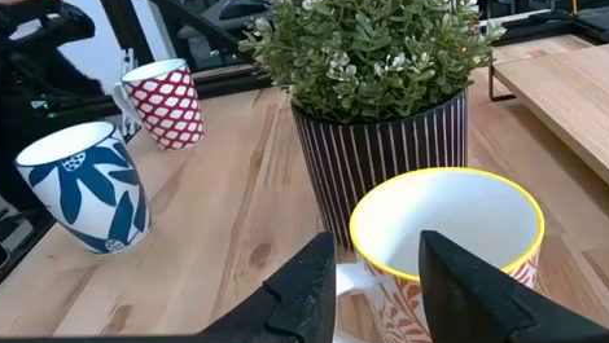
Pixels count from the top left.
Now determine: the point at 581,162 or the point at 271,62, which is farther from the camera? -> point at 581,162
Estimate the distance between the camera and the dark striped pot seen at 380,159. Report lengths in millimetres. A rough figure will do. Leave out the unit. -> 273
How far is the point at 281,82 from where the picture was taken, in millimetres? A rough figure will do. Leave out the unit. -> 276
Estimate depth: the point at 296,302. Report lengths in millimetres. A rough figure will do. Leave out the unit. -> 67
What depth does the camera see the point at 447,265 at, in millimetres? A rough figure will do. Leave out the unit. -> 80
